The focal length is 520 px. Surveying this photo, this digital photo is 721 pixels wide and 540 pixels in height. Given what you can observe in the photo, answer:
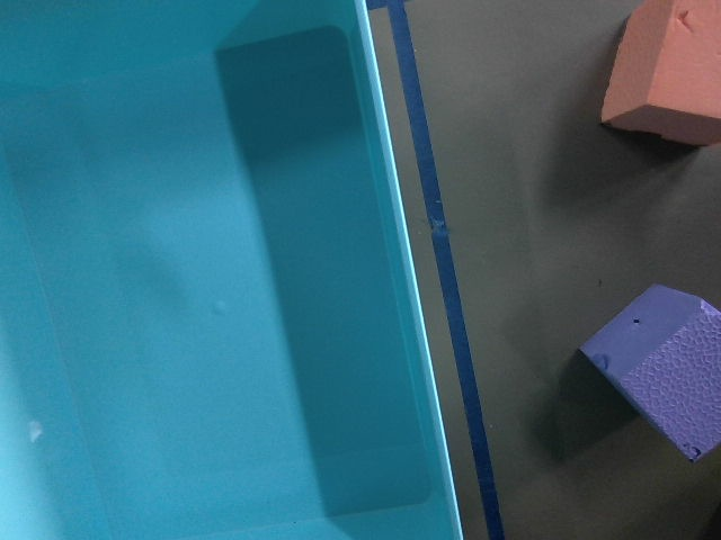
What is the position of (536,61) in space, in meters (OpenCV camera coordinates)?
(0.100, -0.121, 0.299)

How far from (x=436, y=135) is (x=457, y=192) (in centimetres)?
3.6

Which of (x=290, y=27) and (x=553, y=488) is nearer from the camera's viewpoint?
(x=290, y=27)

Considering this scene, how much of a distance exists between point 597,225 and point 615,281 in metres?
0.036

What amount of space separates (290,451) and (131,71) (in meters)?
0.254

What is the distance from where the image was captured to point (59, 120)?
1.037ft

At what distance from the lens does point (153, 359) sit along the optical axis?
33.4 centimetres

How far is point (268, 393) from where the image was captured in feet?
1.095

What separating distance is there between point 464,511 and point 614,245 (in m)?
0.192

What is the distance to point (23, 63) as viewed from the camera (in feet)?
0.913

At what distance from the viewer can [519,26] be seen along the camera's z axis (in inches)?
11.70

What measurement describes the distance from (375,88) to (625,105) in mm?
154

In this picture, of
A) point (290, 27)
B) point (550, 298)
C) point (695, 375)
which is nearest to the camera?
point (695, 375)

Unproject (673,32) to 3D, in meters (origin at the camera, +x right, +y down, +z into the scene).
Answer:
(0.156, -0.121, 0.260)

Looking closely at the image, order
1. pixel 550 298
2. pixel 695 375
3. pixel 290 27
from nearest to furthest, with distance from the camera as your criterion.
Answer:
pixel 695 375, pixel 290 27, pixel 550 298

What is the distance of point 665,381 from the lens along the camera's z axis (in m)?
0.270

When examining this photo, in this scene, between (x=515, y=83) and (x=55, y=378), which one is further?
(x=55, y=378)

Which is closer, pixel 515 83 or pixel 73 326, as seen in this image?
pixel 515 83

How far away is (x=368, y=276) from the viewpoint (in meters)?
0.321

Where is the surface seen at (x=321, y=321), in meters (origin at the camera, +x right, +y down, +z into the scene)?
(-0.025, 0.030, 0.326)

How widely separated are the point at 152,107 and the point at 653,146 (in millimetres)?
295

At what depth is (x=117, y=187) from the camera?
1.050ft

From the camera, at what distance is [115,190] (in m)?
0.321
